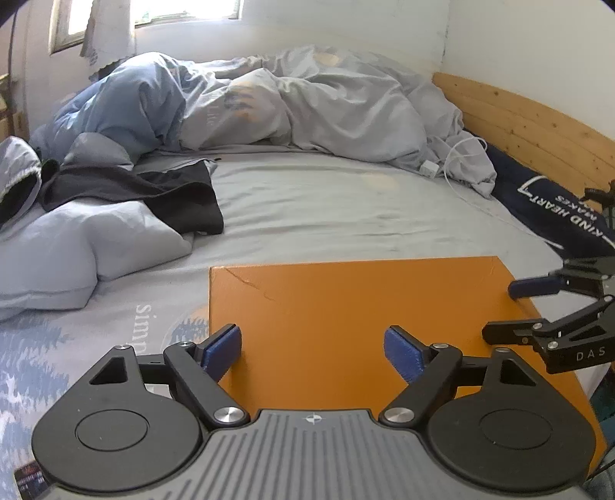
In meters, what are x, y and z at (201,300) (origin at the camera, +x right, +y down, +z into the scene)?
(-0.139, 0.047, 0.323)

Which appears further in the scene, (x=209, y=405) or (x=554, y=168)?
(x=554, y=168)

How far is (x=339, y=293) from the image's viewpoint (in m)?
0.196

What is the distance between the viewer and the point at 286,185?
60.4cm

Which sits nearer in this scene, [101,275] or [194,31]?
[101,275]

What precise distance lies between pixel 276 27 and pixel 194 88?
58.7 centimetres

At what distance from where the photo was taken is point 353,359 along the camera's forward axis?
156mm

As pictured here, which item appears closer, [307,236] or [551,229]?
[307,236]

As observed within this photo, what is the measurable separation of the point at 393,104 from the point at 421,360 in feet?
3.051

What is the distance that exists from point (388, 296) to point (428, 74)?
161.8 cm

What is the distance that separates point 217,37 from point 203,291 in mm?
1170

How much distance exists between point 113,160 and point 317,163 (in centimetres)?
51.7

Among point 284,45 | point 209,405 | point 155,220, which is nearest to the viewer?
point 209,405

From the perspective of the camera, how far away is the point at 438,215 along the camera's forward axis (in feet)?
2.001

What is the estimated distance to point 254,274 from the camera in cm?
19.6

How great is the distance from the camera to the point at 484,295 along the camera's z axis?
0.222 meters

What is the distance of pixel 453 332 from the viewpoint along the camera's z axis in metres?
0.182

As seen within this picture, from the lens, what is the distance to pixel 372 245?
1.541 feet

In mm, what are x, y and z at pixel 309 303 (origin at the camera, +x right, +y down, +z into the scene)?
(-5, 27, 186)

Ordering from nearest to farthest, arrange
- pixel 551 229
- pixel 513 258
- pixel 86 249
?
pixel 86 249
pixel 513 258
pixel 551 229

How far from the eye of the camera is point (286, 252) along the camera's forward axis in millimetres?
425

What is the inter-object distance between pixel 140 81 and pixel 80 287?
502 mm

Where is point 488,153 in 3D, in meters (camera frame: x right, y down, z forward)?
(0.646, -0.405, 0.884)
